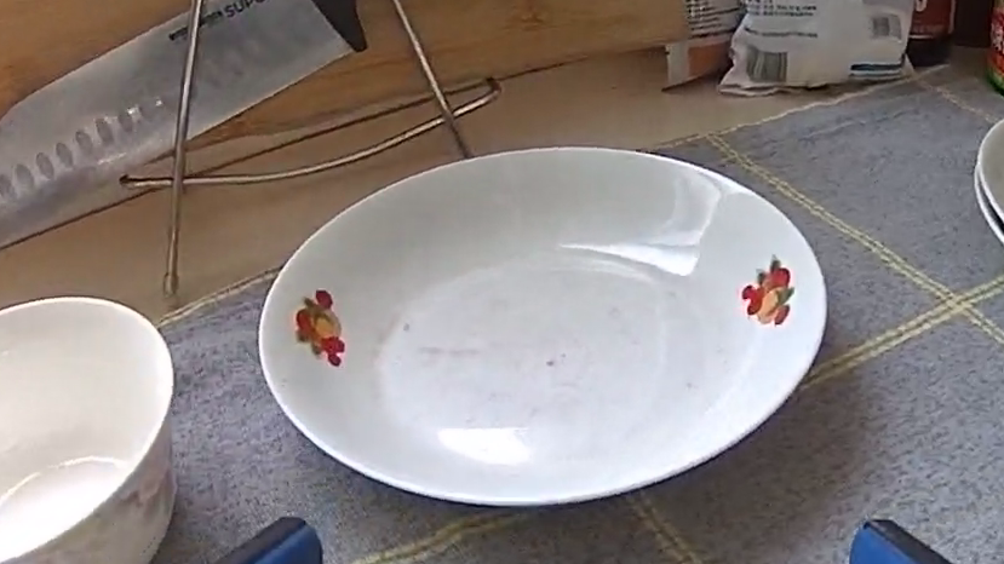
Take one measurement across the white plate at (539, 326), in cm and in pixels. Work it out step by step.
Real size: about 17.1 cm
Opposite edges: (261, 350), (825, 303)
Size in the image = sqrt((825 - 261)^2 + (350 - 303)^2) = 566 px
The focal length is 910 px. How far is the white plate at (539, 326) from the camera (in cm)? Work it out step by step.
Depth = focal length * real size / size in the image = 910 * 17.1 / 566 = 27.5 cm
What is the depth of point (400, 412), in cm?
27.5
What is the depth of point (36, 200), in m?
0.314
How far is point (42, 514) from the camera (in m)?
0.239
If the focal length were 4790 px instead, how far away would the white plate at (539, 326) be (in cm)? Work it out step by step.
Depth = focal length * real size / size in the image = 4790 * 17.1 / 566 = 144.7 cm
